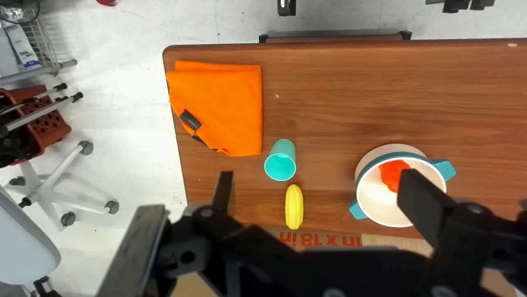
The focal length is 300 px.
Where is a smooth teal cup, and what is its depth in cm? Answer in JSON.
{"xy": [280, 165], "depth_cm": 49.1}
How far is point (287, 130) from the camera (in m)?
0.52
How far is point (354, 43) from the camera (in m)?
0.45
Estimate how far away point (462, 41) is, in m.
0.42
